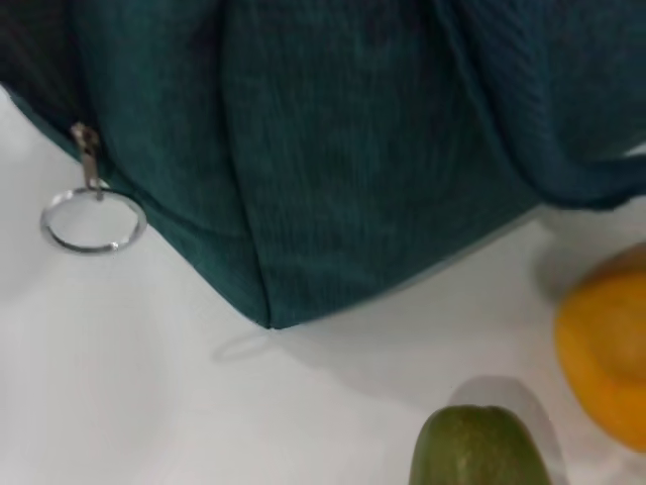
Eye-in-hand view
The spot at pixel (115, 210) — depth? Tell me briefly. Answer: Roughly 251 mm.
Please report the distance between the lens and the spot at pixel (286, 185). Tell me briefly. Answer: Roughly 134 mm.
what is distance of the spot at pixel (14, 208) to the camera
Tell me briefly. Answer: Close to 255 mm.
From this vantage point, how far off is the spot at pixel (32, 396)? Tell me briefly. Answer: Looks like 233 mm.
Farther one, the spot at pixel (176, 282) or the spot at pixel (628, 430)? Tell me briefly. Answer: The spot at pixel (176, 282).
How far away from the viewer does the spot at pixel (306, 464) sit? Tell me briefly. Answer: The depth is 220 mm.
